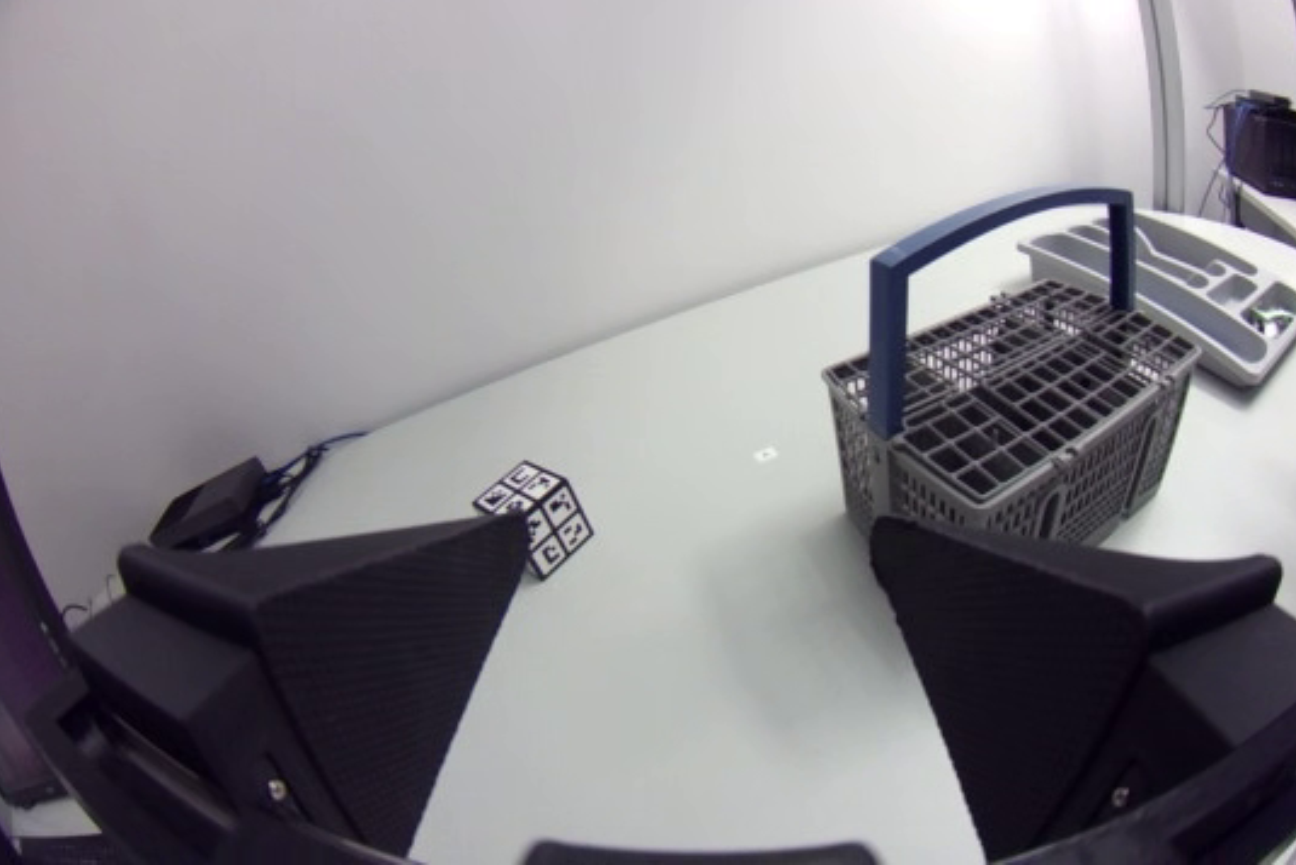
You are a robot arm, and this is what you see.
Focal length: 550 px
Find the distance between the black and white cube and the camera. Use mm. 402 millimeters.
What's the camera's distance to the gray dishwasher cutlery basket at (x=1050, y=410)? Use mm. 241 millimeters.
